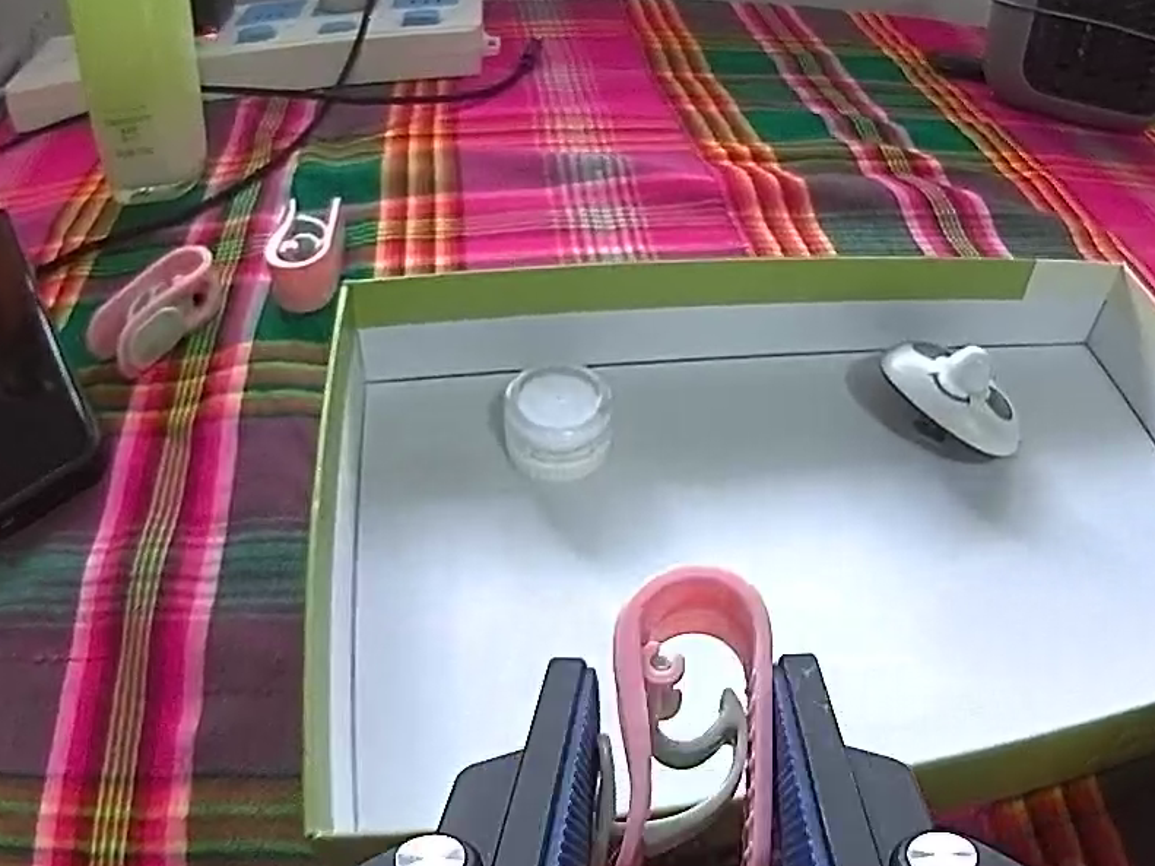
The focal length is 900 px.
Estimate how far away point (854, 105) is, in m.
0.413
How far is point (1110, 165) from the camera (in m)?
0.411
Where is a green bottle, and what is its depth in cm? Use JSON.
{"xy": [133, 25], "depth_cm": 25.5}
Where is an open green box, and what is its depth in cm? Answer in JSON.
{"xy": [679, 286], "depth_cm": 24.1}
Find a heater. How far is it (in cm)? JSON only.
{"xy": [1094, 2], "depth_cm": 38.5}
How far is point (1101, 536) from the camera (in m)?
0.230
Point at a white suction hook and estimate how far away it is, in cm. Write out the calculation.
Pixel: (951, 397)
Endpoints: (912, 341), (1018, 448)
Span in pixels = √((1018 − 912)² + (448 − 341)²) = 151 px
True span ≈ 4.2 cm
Distance = focal length × true span / span in pixels = 900 × 4.2 / 151 = 25.0 cm
